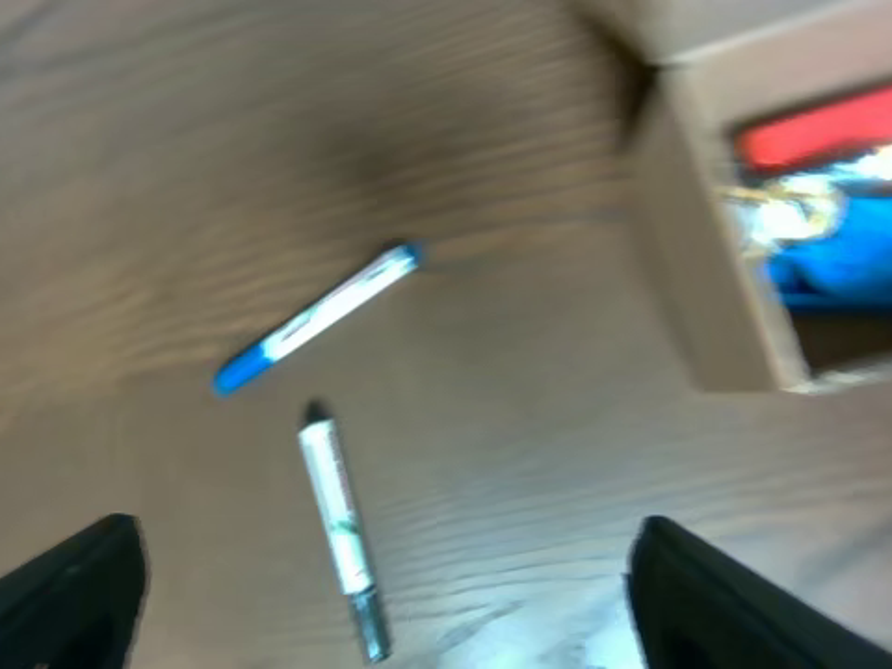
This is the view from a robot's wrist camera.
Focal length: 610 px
1. Determine the left-right offset of the cardboard box at [759, 56] from the fingertips.
(a) 15.6 centimeters to the right
(b) 15.6 centimeters to the left
a
2. How far are the fingers' ends from the marker at [400, 261]?
(a) 81.2 centimeters
(b) 25.7 centimeters
(c) 14.5 centimeters
(d) 45.7 centimeters
b
3. How far should I advance the hand so its fingertips are level with the cardboard box at [759, 56]?
(a) 13.6 centimeters
(b) 20.1 centimeters
(c) 29.6 centimeters
(d) 9.2 centimeters
b
